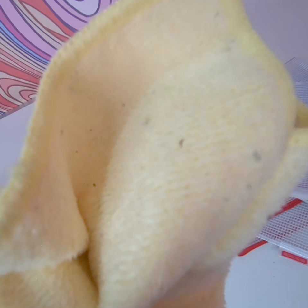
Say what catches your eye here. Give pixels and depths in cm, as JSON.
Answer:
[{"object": "cloth", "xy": [155, 156], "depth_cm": 6.3}]

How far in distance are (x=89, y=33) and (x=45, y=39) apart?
0.534 metres

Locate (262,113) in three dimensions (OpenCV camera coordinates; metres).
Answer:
(0.026, -0.009, 0.063)

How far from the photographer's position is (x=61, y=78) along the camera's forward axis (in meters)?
0.066

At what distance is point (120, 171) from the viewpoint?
2.69 inches

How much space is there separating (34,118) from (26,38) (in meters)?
0.548

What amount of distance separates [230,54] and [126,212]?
0.165 feet

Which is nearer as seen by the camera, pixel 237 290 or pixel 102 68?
pixel 102 68

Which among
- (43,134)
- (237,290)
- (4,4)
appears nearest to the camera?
(43,134)

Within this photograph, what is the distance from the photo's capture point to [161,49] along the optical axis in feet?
0.227

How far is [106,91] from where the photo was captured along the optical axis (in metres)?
0.070

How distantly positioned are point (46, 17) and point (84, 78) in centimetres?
51.3

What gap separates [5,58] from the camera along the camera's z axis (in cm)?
48.9

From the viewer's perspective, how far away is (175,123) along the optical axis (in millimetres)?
64

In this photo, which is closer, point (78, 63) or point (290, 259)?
point (78, 63)

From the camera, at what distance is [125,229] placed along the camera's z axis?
0.207ft

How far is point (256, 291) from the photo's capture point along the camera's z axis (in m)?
0.319

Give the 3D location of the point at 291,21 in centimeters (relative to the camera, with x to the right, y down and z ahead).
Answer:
(24.9, -23.2, 49.0)
